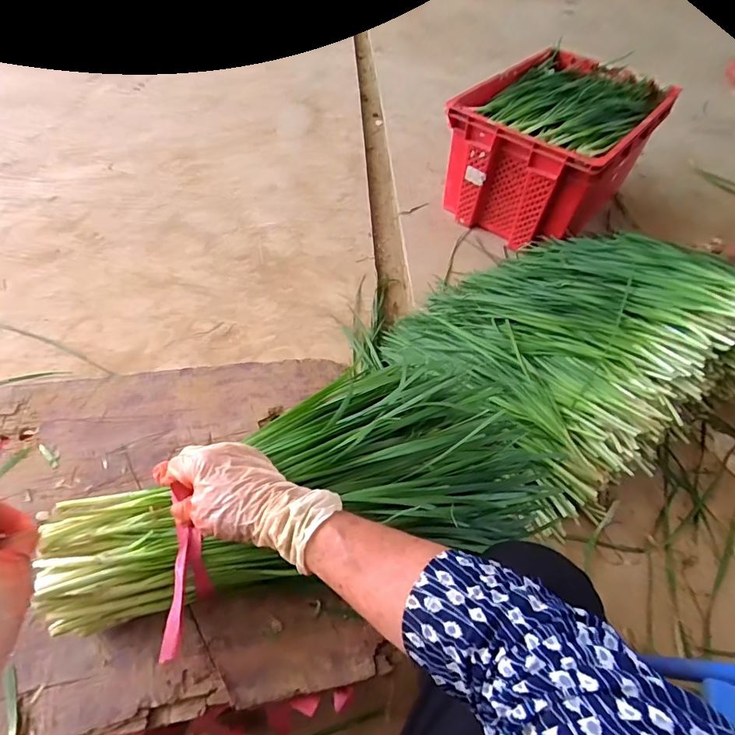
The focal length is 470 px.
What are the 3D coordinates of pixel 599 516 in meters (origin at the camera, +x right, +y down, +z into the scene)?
(0.430, 0.276, 0.861)

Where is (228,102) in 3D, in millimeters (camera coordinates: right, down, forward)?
(-541, -1032, 1810)

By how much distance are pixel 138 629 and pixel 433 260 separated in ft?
3.65

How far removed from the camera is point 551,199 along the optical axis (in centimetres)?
125.0

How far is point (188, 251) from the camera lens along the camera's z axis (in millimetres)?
1263

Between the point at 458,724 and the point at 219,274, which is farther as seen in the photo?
the point at 219,274

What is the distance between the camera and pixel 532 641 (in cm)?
26.4

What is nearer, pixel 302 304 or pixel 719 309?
pixel 719 309

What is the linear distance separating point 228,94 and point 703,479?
2.02 metres

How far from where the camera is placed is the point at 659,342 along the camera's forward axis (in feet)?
2.79

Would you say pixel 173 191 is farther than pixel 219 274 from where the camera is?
Yes

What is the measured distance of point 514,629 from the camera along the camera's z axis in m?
0.27

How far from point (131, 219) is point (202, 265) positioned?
10.94 inches

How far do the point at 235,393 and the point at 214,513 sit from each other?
0.891ft

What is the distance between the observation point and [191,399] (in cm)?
62.1

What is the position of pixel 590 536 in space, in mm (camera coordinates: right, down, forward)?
(405, 306, 844)

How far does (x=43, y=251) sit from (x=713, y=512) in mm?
1635

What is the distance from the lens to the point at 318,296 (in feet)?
3.92

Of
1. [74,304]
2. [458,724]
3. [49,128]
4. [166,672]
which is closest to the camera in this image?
[458,724]

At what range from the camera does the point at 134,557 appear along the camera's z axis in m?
0.41

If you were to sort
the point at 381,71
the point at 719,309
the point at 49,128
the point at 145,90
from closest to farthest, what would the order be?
the point at 719,309 → the point at 49,128 → the point at 145,90 → the point at 381,71

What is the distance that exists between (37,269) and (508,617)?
1339mm

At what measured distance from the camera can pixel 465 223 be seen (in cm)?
143.1
